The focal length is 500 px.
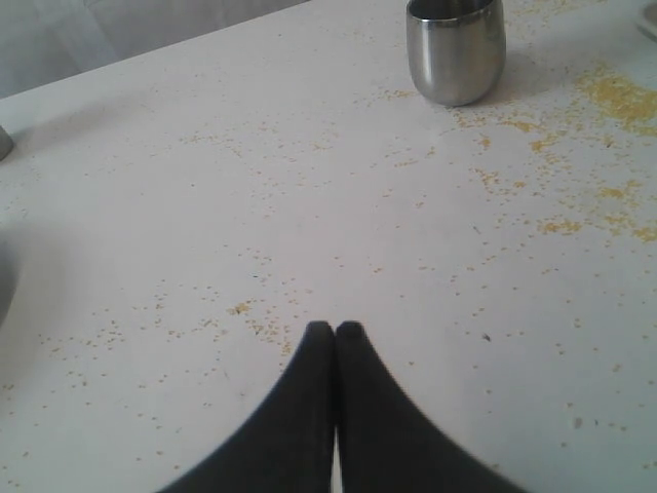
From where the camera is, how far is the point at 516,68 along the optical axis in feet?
1.394

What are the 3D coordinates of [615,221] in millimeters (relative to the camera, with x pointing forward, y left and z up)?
(288, -163, 1)

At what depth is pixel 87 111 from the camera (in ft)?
1.931

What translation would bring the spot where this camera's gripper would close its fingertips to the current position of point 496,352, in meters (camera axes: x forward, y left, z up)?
(0.127, -0.081, -0.031)

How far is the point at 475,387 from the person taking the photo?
0.236m

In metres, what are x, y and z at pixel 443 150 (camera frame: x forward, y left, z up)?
(0.372, -0.086, 0.054)

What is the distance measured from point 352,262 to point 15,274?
26.4cm

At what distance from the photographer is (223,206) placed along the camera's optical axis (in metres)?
0.389

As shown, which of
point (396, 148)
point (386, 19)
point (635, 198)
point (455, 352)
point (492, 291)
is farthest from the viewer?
point (386, 19)

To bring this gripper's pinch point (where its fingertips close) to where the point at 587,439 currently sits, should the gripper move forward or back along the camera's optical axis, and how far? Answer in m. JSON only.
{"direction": "forward", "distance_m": 0.090}

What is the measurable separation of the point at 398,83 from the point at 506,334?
0.273 metres

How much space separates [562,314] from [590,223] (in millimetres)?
68

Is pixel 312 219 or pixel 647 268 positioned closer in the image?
pixel 647 268

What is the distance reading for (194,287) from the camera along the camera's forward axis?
33.1 cm

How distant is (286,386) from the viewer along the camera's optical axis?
87 mm

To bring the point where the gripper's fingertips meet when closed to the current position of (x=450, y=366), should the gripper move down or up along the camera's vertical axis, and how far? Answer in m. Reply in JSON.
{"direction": "down", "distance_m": 0.037}

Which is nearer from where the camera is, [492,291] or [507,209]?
[492,291]

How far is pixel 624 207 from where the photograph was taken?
29.3cm

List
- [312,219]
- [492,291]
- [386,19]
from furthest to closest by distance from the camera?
[386,19]
[312,219]
[492,291]

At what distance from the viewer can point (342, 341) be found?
0.104 metres

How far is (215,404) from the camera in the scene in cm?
26.3

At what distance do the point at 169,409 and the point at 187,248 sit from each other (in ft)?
0.413

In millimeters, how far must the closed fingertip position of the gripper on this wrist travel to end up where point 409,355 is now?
147

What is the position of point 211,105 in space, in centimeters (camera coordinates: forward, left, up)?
(52.2, 11.8, 12.2)

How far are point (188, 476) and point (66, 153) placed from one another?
1.751ft

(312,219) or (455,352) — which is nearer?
(455,352)

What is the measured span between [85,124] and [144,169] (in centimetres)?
15.6
